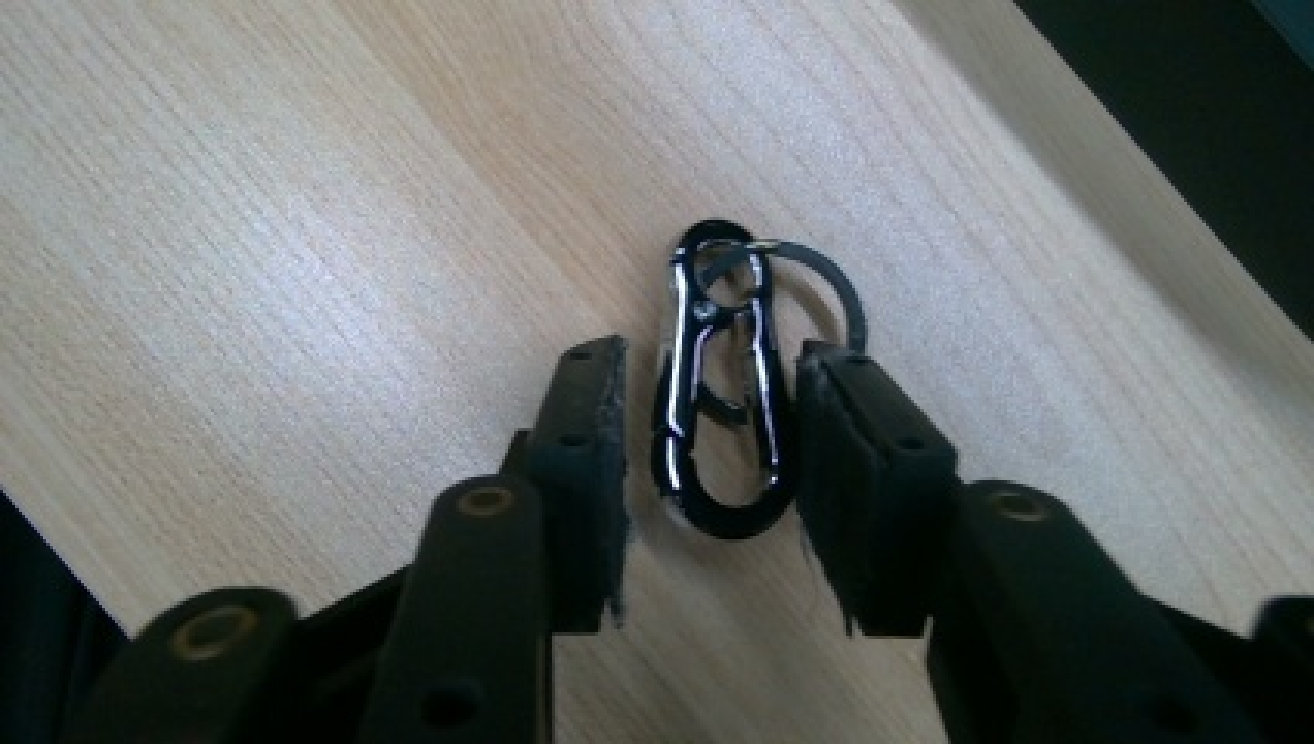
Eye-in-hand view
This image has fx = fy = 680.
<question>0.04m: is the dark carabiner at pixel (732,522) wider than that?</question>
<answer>no</answer>
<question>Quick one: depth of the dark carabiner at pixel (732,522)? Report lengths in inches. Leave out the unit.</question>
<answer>3.6</answer>
